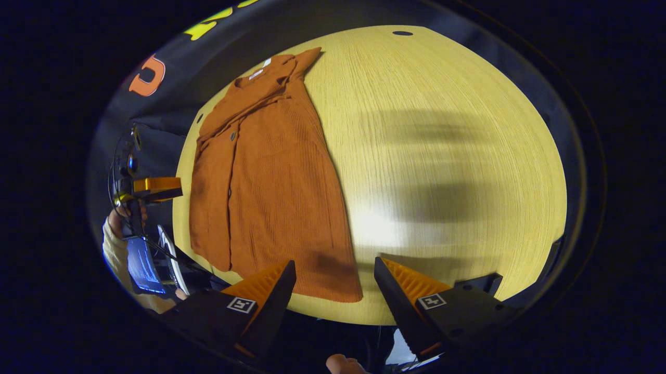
Looking through the camera, the spot at pixel [368, 249] is about sixteen centimetres away.
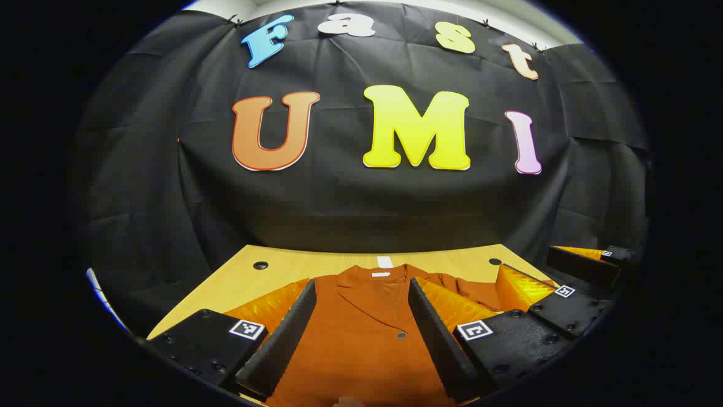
Looking through the camera, the spot at pixel [403, 92] is about forty-eight centimetres away.
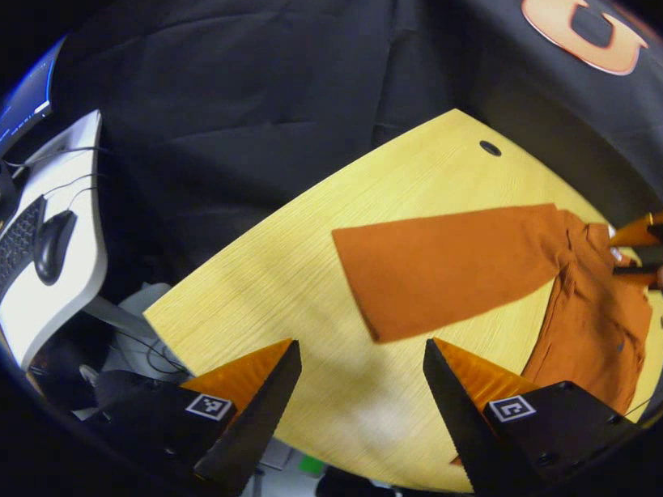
Looking through the camera, the spot at pixel [232, 194] is about seventy-six centimetres away.
